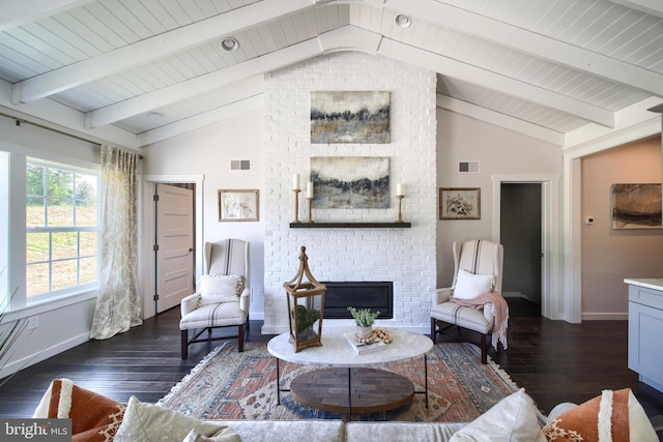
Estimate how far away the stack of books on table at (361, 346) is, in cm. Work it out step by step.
Edge pixels: (343, 334), (384, 347)
Physical size: about 30.4 cm
Size in pixels = sqrt((384 - 343)^2 + (347 - 334)^2) = 43 px
Focal length: about 320 px
Depth = focal length * physical size / size in pixels = 320 * 30.4 / 43 = 226.2 cm
